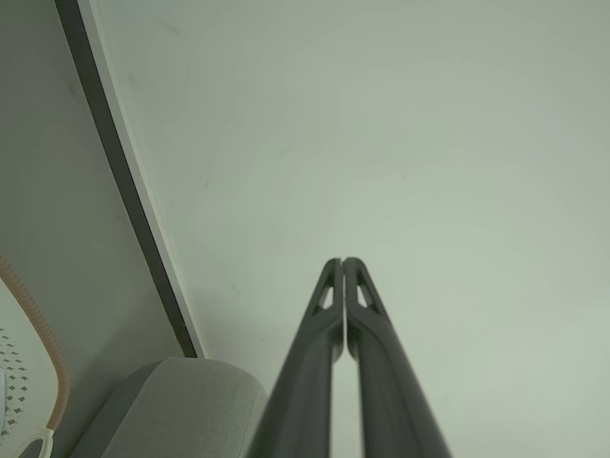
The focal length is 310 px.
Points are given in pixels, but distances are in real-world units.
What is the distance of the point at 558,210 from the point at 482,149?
23.2 centimetres

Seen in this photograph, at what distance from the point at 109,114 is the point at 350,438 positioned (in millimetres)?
1241

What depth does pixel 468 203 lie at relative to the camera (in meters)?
0.640

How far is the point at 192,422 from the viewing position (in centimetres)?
56.2

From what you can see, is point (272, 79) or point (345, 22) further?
point (272, 79)

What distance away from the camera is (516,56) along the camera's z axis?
1.637 feet

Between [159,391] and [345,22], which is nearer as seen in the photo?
[345,22]

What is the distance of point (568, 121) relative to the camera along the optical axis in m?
0.530

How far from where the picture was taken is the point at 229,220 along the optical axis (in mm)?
736

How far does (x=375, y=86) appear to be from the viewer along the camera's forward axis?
0.558 m

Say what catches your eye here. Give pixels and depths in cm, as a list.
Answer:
- basket [0, 343]: 39.2 cm

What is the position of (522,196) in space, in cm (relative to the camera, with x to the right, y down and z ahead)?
(46.1, -7.1, 61.3)

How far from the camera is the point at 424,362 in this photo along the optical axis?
0.898 m

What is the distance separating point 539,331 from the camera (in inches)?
30.91

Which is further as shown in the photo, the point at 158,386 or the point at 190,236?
the point at 190,236

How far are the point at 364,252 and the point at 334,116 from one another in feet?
1.030

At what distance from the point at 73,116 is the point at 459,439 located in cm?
152.4

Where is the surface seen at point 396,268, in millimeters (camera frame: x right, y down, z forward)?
(227, 98, 746)
